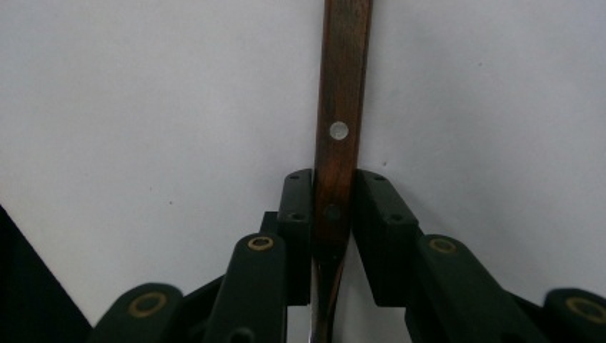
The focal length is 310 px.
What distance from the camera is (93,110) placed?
0.112 m

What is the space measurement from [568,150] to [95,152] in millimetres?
166

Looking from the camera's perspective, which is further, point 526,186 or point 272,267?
point 526,186

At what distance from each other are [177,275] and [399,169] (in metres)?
0.086

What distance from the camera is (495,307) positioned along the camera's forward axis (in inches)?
1.93

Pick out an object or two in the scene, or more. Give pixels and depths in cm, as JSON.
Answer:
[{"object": "handle", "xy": [343, 107], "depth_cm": 8.3}]

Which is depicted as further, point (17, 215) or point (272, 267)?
point (17, 215)

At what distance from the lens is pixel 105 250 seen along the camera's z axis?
0.111 meters

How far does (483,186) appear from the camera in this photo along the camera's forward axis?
0.106m

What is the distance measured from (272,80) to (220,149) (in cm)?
3.0

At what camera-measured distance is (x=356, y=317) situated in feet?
0.331

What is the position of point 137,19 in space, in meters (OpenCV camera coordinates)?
(-0.060, -0.055, 0.112)

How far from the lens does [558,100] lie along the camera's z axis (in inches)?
4.12

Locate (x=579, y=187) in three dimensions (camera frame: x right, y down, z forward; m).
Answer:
(0.094, 0.006, 0.105)

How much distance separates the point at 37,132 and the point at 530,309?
0.509ft

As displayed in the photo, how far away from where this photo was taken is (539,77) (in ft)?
0.344

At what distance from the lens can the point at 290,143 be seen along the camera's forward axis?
10.9 cm

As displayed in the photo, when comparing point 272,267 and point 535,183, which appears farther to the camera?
point 535,183
